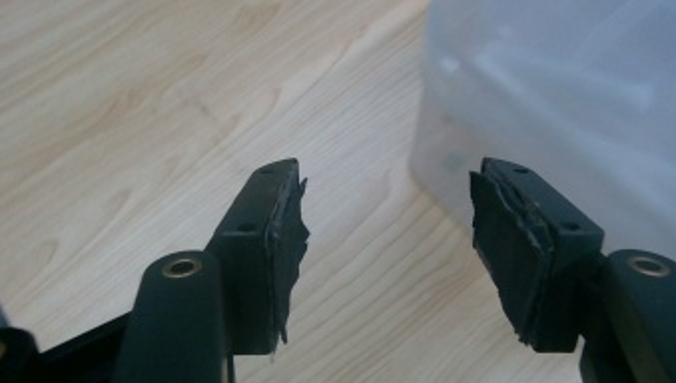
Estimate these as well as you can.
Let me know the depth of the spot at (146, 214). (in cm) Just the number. 27
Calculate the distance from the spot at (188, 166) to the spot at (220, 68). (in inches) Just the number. 3
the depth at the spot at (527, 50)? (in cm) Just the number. 30
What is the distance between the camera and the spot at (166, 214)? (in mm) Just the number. 267
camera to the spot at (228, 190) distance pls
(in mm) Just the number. 271
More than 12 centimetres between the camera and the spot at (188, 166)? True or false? True
